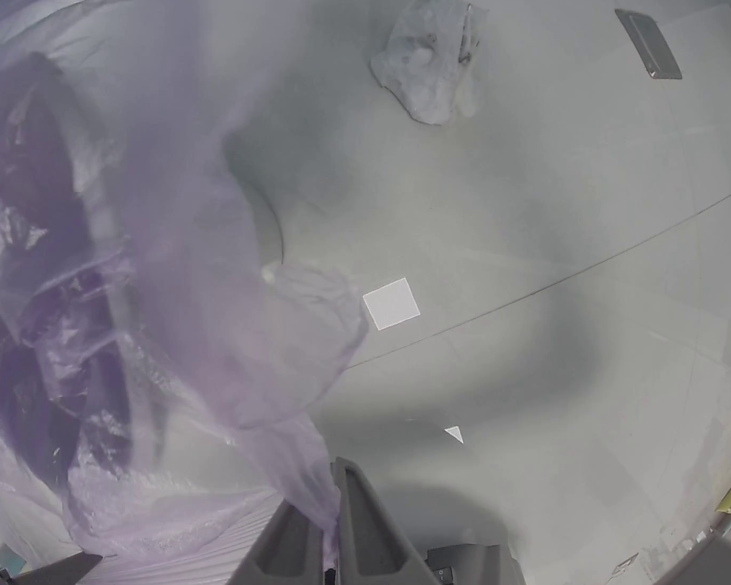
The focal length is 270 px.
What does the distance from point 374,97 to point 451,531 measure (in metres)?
0.688

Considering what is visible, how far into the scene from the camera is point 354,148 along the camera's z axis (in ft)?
0.880

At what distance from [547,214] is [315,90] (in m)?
0.283

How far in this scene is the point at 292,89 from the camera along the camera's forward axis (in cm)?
25.2

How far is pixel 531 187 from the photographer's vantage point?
0.278 meters

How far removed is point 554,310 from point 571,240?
8.7 centimetres

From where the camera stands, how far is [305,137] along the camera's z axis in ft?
0.868

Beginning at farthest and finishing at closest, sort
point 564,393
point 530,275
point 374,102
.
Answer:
point 564,393
point 530,275
point 374,102

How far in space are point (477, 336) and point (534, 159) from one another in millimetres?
210

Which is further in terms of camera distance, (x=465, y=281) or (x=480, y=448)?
(x=480, y=448)

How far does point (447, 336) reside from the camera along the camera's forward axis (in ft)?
1.025

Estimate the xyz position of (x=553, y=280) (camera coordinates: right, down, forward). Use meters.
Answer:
(0.227, -0.020, 0.301)

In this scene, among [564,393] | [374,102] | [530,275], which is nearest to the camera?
[374,102]

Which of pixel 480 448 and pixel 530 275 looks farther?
pixel 480 448

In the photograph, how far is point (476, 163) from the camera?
0.273m

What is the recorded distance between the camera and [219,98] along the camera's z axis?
25.0 centimetres

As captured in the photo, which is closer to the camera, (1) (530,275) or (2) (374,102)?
(2) (374,102)

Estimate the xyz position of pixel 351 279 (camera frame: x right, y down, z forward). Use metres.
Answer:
(-0.015, -0.014, 0.297)

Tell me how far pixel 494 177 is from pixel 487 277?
4.24 inches

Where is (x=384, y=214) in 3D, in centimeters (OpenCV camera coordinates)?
(2.0, -8.0, 28.3)

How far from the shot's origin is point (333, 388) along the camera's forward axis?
0.324 m

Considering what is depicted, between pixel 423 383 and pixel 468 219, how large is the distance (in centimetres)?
19.6

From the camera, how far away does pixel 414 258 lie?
293 mm
